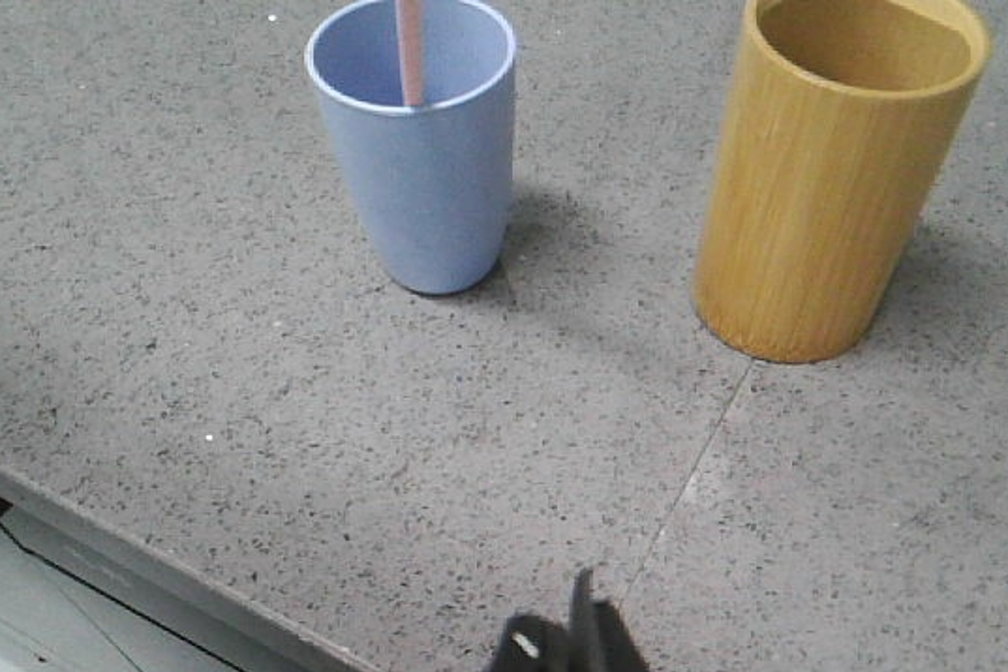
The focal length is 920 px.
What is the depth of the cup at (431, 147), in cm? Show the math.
Actual size: about 6.8 cm
Edge pixels: (335, 147), (511, 147)
Size in the image = 511 - 335 = 176 px
Depth = focal length * actual size / size in the image = 920 * 6.8 / 176 = 35.5 cm
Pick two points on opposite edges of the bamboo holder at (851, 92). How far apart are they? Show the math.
Actual size: about 7.5 cm
Edge pixels: (718, 152), (926, 192)
Size in the image = sqrt((926 - 718)^2 + (192 - 152)^2) = 212 px
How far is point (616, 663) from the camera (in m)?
0.097
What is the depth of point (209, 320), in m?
0.409
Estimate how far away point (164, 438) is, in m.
0.372
